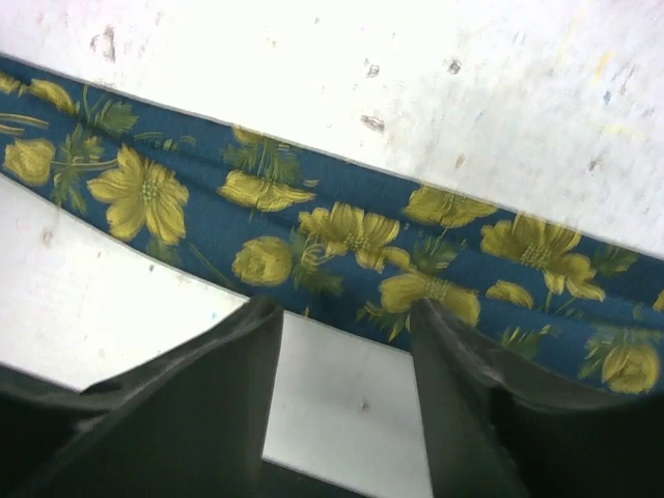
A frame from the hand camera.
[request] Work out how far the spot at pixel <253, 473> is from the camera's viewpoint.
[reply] I'd estimate 111 millimeters.
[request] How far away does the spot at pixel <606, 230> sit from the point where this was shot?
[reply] Looks like 198 millimeters.
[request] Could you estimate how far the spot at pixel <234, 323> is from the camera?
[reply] It's about 114 millimeters away.
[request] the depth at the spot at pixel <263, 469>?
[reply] It's roughly 200 millimeters from the lens.
